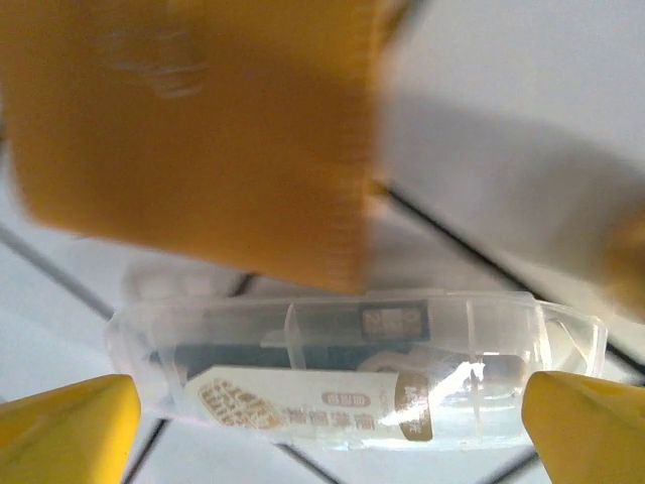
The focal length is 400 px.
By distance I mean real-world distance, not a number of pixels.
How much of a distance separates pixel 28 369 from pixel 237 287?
120mm

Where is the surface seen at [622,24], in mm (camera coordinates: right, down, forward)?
(57, -42, 75)

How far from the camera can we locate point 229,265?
0.103 m

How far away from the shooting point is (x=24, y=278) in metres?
0.151

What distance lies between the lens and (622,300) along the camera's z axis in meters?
0.090

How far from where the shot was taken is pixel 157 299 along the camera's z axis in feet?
0.437

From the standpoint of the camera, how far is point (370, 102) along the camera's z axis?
78 mm

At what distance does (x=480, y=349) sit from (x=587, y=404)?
0.085 feet

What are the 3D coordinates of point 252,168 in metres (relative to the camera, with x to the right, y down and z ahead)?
(-0.015, -0.017, 0.088)

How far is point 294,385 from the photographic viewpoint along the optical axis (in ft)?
0.353

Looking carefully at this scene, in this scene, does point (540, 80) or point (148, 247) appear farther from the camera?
point (148, 247)

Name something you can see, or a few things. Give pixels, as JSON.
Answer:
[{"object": "clear plastic case", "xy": [353, 374]}]

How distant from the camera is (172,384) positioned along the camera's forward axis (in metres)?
0.122

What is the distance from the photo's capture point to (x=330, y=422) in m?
0.108

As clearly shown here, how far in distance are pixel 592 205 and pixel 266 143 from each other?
0.072 m
